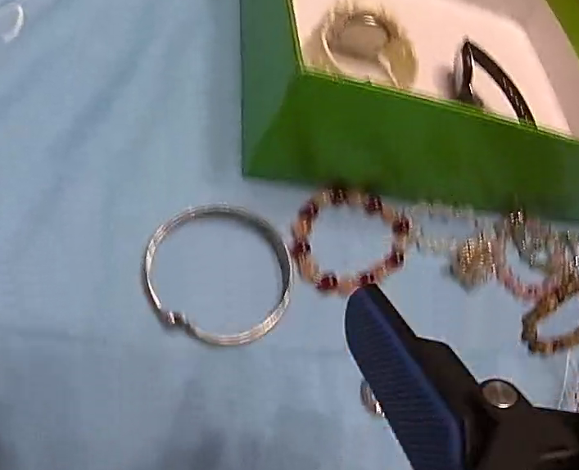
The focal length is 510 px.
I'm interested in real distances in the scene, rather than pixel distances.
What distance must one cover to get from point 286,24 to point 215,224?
0.09 m

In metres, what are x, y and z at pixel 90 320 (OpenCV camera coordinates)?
(-0.073, 0.034, 0.179)

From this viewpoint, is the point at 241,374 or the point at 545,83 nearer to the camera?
the point at 241,374

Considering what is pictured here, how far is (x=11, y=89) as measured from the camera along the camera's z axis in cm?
20.2

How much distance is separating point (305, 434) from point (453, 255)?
0.397 ft

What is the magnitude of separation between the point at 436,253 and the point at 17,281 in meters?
0.20

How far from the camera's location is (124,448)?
16.5 centimetres

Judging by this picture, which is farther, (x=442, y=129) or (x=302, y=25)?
(x=302, y=25)

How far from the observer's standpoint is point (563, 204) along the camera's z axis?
280 mm

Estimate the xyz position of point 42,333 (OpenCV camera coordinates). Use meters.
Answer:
(-0.089, 0.040, 0.170)

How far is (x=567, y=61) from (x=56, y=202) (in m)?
0.39

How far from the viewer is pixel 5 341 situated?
0.16 metres

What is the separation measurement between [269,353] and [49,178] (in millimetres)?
118

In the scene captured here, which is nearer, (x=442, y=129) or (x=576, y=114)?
(x=442, y=129)

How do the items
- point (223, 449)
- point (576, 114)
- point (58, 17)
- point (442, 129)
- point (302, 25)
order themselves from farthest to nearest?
point (576, 114) > point (302, 25) > point (58, 17) > point (442, 129) > point (223, 449)

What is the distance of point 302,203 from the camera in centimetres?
23.6

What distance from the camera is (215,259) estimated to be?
0.21 metres

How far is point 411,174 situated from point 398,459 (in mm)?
129

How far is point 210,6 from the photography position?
10.64 inches

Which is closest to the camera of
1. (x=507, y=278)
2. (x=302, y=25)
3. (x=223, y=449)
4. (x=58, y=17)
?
(x=223, y=449)

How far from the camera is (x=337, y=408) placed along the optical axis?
0.662ft

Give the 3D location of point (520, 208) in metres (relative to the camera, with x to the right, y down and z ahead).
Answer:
(0.139, -0.010, 0.278)

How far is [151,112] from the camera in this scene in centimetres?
22.6
